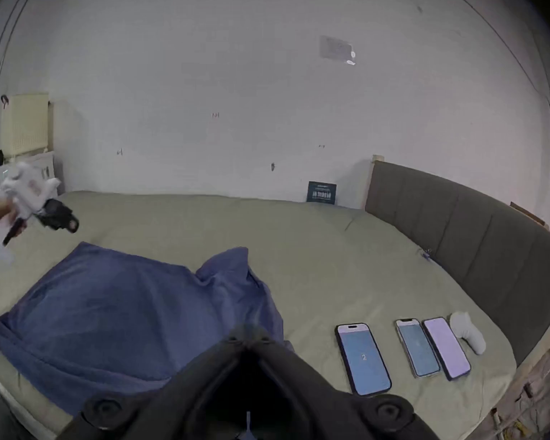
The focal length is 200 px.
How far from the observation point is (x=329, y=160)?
45.77 inches

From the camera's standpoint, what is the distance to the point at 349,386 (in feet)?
0.757

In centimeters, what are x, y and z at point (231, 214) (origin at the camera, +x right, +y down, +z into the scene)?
(-18.3, -2.4, 84.2)

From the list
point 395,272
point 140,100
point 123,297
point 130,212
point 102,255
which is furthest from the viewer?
point 140,100

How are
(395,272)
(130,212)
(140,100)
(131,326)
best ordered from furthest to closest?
(140,100)
(130,212)
(395,272)
(131,326)

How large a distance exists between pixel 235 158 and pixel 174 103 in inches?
19.32

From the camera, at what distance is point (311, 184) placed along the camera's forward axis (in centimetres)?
119.9

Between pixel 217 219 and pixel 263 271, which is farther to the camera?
pixel 217 219

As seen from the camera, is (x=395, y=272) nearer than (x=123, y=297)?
No

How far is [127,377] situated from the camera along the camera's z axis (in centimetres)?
16.2

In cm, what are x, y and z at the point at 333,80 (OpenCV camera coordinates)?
(35.8, -81.2, 99.4)

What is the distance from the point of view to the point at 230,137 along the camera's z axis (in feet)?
3.489

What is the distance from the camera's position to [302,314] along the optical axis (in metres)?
0.368

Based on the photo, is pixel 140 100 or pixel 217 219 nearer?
pixel 217 219

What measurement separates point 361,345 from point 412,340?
0.423ft

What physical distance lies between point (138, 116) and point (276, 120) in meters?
0.814

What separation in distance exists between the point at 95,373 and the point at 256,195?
1.112 meters

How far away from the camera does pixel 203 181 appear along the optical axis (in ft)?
3.698

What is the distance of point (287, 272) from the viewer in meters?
0.492

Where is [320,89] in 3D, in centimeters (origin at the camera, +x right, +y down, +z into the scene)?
(27.5, -74.2, 101.2)

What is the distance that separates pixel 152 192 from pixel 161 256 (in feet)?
2.708

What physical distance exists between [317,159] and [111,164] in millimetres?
1297

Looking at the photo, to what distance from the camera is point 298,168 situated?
1.162 meters
